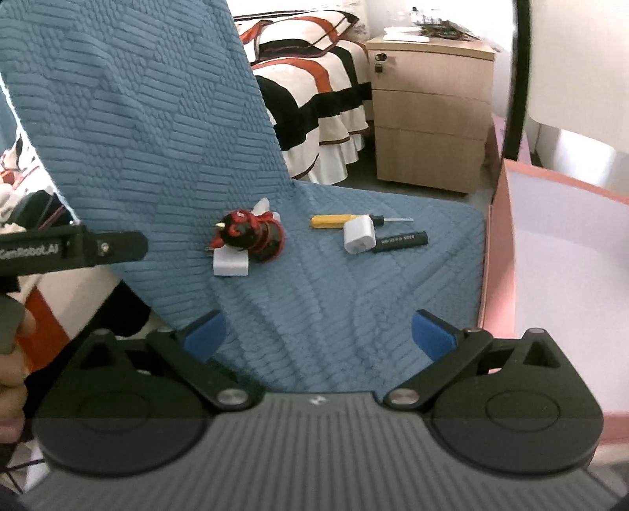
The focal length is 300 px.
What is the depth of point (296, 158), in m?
0.614
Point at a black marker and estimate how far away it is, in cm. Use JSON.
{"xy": [401, 241], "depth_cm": 40.8}
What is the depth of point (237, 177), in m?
0.445
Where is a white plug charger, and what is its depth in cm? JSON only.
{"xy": [231, 264], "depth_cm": 40.4}
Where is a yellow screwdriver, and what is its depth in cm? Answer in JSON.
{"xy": [330, 221], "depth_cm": 45.3}
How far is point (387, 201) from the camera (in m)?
0.484
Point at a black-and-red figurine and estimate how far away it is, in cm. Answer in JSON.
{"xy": [252, 236], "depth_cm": 38.7}
